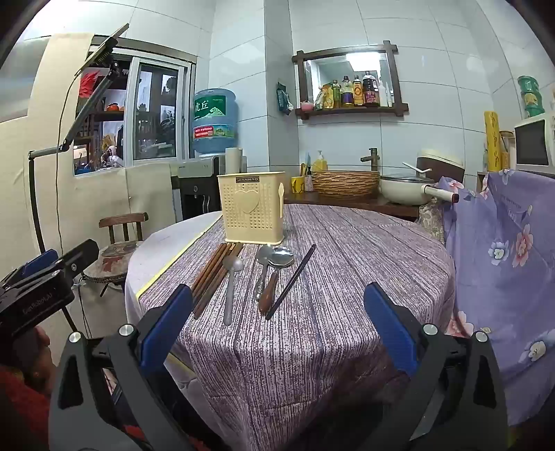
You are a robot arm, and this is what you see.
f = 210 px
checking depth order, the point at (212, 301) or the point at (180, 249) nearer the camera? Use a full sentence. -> Of the point at (180, 249) and the point at (212, 301), the one nearer the lens is the point at (212, 301).
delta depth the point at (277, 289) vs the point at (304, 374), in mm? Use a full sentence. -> The distance from the camera to the point at (277, 289) exceeds that to the point at (304, 374) by 114 mm.
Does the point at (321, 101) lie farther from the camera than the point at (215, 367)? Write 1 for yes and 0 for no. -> 1
